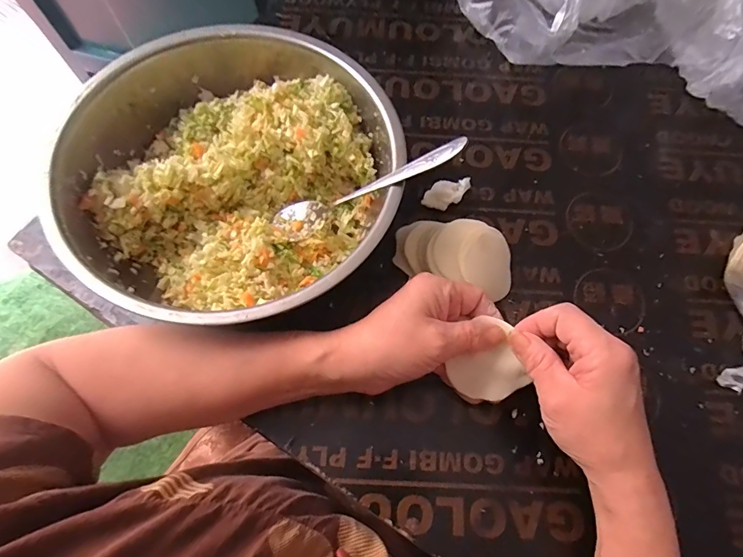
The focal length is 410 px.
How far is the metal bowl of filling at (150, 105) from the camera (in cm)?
33.3
